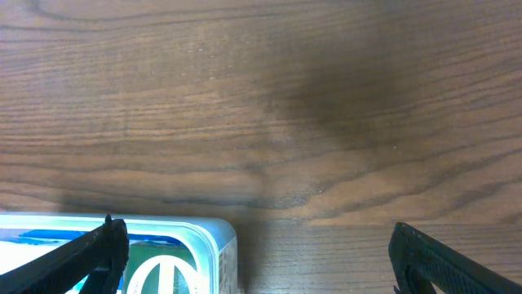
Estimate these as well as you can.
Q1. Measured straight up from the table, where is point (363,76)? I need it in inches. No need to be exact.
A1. 0 inches.

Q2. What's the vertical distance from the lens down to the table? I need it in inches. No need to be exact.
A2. 9 inches.

